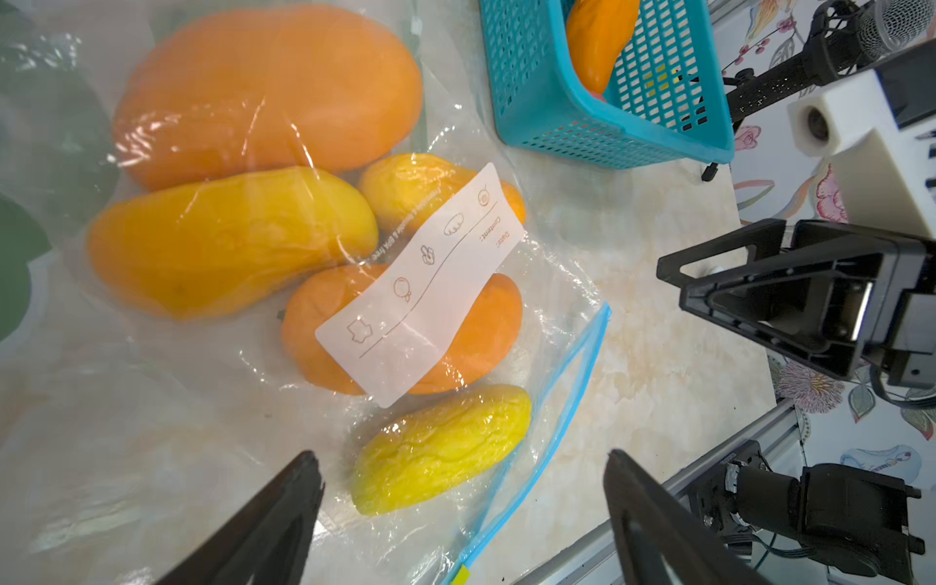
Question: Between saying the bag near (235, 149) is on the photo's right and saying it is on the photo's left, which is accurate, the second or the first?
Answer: the second

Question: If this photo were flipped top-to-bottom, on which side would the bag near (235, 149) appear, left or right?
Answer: left

